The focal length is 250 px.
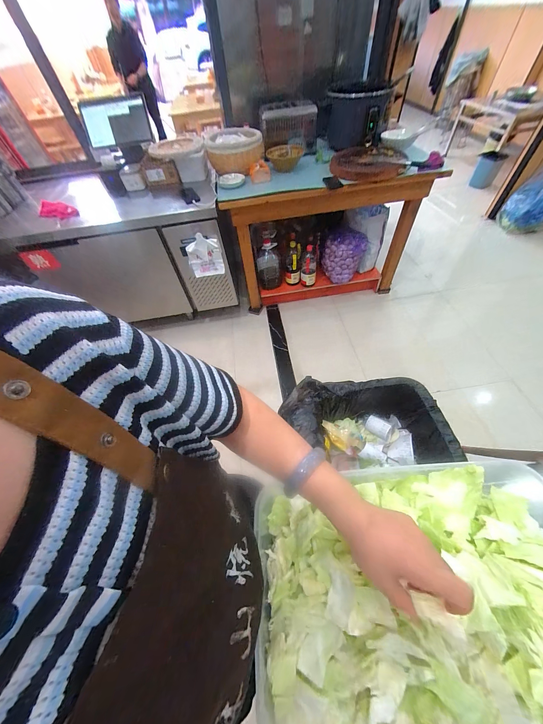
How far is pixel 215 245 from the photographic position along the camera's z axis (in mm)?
1394

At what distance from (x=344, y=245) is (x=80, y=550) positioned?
1849 mm

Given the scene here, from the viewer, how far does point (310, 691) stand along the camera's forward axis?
0.289 m

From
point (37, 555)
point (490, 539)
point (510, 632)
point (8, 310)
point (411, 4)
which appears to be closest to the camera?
point (37, 555)

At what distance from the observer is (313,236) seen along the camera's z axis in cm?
196.8

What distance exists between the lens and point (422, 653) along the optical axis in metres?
0.270

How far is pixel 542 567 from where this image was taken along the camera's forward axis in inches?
11.37

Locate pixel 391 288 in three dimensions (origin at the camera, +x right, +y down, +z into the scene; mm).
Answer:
(969, -592, 2000)

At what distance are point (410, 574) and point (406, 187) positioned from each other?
1.677m

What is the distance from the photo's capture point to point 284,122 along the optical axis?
144.3cm

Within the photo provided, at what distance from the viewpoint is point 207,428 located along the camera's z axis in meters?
0.280

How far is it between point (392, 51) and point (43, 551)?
297.9 centimetres

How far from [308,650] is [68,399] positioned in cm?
40.1

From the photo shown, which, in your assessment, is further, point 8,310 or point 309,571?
point 309,571

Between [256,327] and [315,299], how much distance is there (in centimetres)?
53.7

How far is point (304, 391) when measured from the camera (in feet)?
2.901

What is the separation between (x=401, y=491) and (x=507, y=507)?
0.129 meters

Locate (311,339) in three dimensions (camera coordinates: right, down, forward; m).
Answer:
(0.316, -0.184, 1.963)

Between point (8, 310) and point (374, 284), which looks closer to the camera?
point (8, 310)

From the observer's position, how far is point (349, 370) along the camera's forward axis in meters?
1.869

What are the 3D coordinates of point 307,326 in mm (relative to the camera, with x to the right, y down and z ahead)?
(288, -286, 1957)

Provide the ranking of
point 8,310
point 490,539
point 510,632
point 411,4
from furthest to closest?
point 411,4 → point 490,539 → point 510,632 → point 8,310
